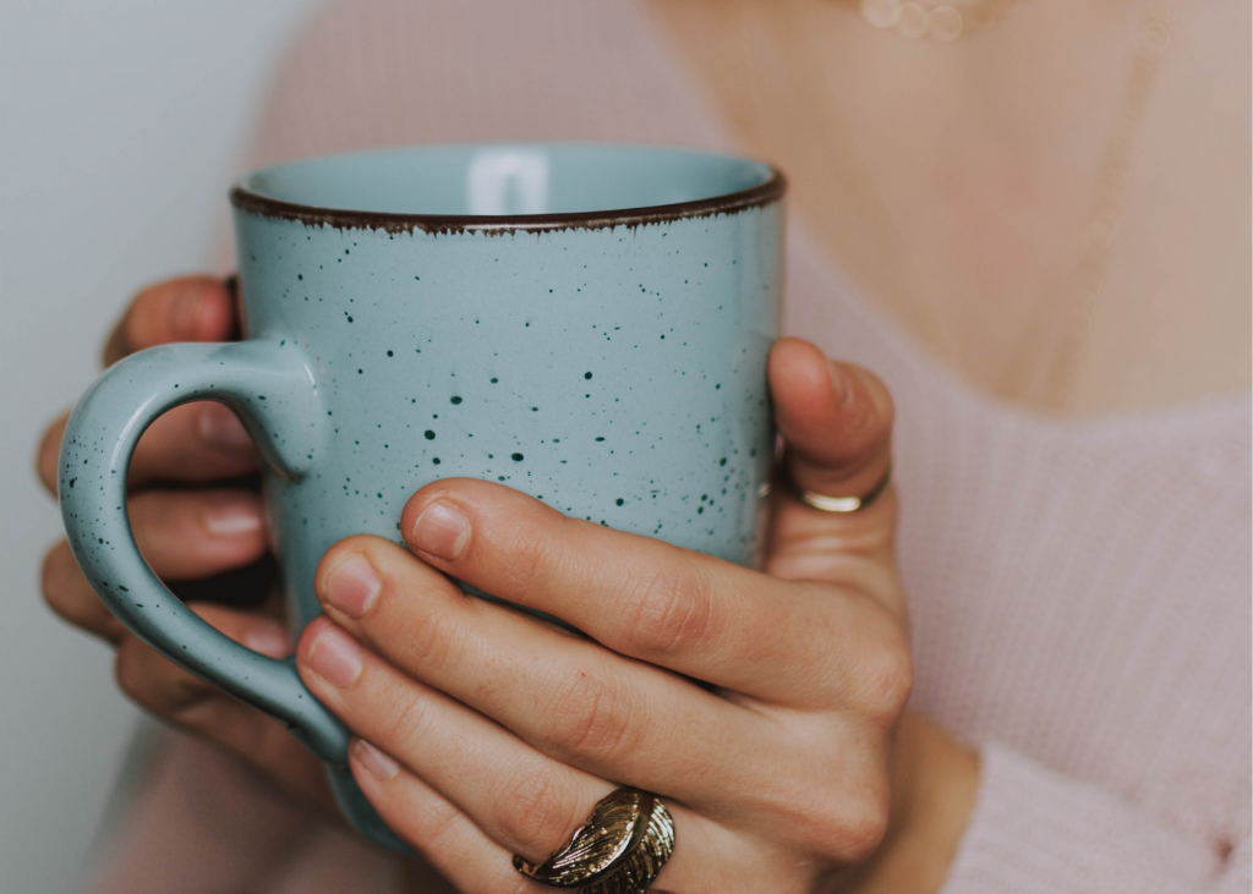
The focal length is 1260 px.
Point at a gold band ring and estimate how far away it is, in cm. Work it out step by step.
Position in the image: (844, 502)
Edge pixels: (800, 502), (891, 482)
Size in the image = sqrt((891 - 800)^2 + (502 - 482)^2) = 93 px
Real size ≈ 1.9 cm
Depth = focal length * real size / size in the image = 1260 * 1.9 / 93 = 25.7 cm
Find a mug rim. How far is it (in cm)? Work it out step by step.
Position in the image: (512, 221)
Edge pixels: (233, 203), (786, 188)
Size in the image = sqrt((786 - 233)^2 + (203 - 188)^2) = 553 px
Real size ≈ 8.0 cm
Depth = focal length * real size / size in the image = 1260 * 8.0 / 553 = 18.2 cm
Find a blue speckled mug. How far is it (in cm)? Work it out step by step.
Position in the image: (460, 371)
Edge pixels: (69, 526), (781, 241)
Size in the image = sqrt((781 - 69)^2 + (526 - 241)^2) = 767 px
Real size ≈ 11.6 cm
Depth = focal length * real size / size in the image = 1260 * 11.6 / 767 = 19.1 cm
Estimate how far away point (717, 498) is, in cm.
20.7
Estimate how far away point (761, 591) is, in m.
0.208
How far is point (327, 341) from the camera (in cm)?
18.9
